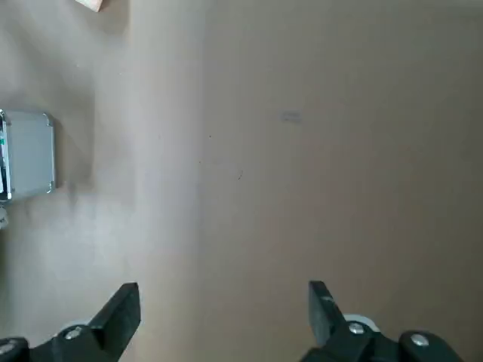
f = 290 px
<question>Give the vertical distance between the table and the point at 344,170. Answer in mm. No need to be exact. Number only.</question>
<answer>0</answer>
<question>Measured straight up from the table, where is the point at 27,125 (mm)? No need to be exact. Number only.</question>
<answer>77</answer>
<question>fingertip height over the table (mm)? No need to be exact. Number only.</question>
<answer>432</answer>
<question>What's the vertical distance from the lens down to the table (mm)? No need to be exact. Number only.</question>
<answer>575</answer>
